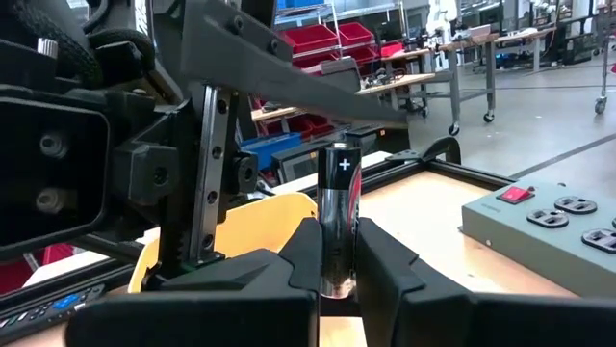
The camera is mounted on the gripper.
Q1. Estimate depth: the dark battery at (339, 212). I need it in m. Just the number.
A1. 0.097

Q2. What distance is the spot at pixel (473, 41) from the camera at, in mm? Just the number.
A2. 3176

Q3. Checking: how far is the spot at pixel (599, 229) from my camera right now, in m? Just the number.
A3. 0.273

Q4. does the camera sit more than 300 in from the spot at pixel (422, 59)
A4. no

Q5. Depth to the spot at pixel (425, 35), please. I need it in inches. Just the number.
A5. 136.8

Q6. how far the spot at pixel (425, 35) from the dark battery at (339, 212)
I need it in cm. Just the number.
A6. 393.7

